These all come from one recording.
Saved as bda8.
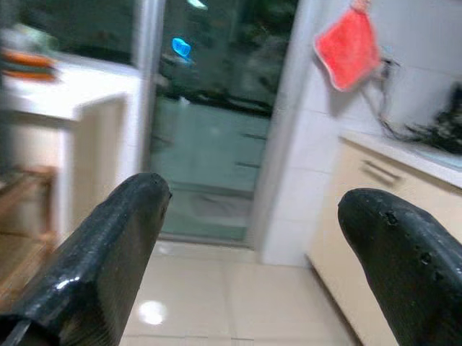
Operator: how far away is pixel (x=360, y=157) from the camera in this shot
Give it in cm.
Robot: 116.1 cm
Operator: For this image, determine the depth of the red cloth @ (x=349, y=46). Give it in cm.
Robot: 111.4 cm
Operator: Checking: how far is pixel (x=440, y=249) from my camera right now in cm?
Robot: 6.4 cm
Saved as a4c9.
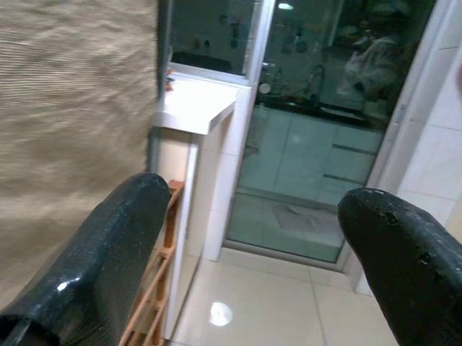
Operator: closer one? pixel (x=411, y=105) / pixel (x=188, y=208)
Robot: Pixel (x=188, y=208)
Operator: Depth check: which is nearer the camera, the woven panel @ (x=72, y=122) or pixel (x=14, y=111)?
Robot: Pixel (x=14, y=111)
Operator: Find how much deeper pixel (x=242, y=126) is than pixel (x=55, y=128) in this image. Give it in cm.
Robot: 89.9 cm
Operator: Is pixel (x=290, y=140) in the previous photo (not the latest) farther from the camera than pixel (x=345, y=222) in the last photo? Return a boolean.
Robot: True
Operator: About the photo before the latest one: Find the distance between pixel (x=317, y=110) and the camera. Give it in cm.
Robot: 124.6 cm
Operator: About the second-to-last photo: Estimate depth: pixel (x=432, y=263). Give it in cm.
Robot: 6.4 cm
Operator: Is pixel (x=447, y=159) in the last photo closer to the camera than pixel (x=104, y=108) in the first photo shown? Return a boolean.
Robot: False
